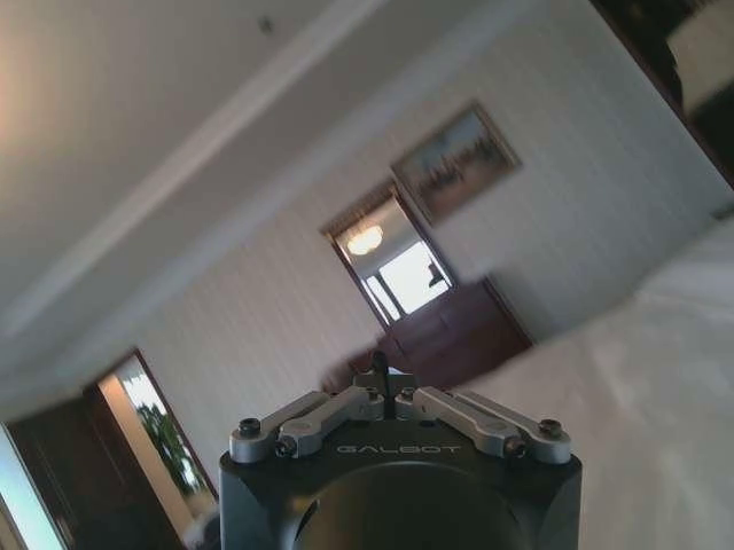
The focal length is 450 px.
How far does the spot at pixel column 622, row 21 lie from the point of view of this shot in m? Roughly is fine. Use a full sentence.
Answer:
The distance between the lens and the spot at pixel column 622, row 21 is 2.8 metres.
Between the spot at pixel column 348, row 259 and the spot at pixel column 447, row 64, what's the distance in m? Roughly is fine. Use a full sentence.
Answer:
The spot at pixel column 348, row 259 and the spot at pixel column 447, row 64 are 1.6 metres apart.
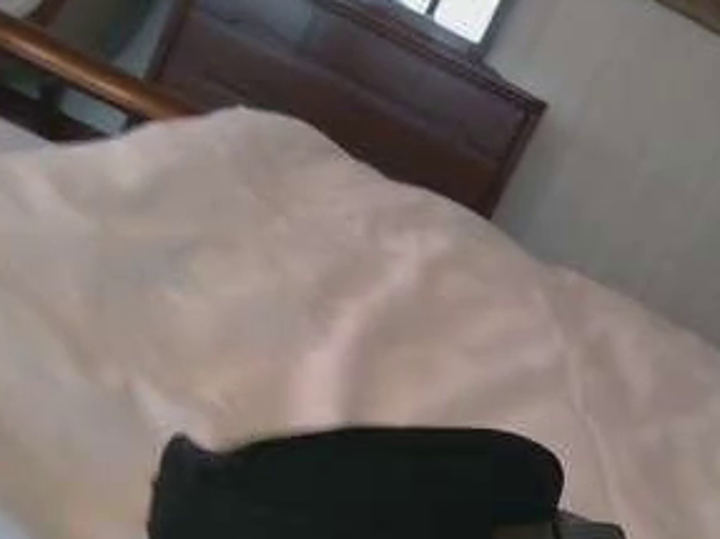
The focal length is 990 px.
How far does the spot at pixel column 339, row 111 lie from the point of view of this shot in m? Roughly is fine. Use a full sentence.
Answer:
The distance between the lens and the spot at pixel column 339, row 111 is 3.1 metres.
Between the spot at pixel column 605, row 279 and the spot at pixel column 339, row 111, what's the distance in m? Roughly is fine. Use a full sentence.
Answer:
The spot at pixel column 605, row 279 and the spot at pixel column 339, row 111 are 1.2 metres apart.
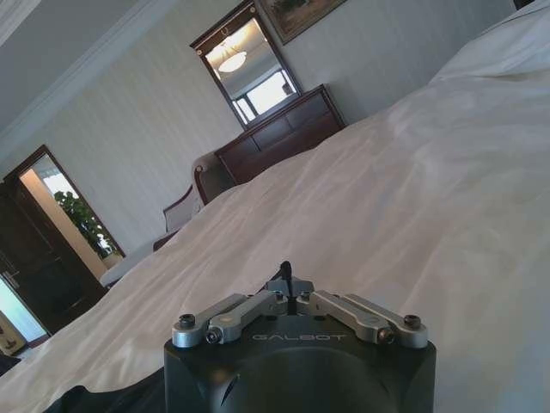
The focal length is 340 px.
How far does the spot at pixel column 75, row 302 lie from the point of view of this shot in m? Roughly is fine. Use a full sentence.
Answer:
The distance between the lens and the spot at pixel column 75, row 302 is 4.4 metres.
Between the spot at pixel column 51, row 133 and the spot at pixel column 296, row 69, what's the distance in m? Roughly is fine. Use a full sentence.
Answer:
The spot at pixel column 51, row 133 and the spot at pixel column 296, row 69 are 3.0 metres apart.
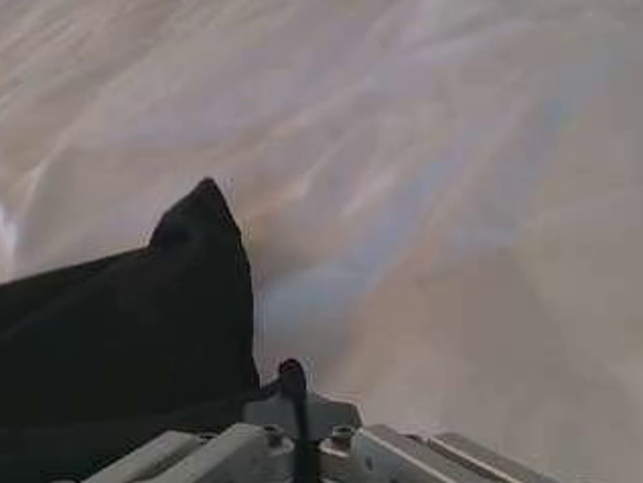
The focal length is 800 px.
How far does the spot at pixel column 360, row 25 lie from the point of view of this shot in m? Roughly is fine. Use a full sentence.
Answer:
The distance between the lens and the spot at pixel column 360, row 25 is 0.7 metres.
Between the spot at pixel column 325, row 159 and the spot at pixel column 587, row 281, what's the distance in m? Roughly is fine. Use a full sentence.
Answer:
The spot at pixel column 325, row 159 and the spot at pixel column 587, row 281 are 0.2 metres apart.
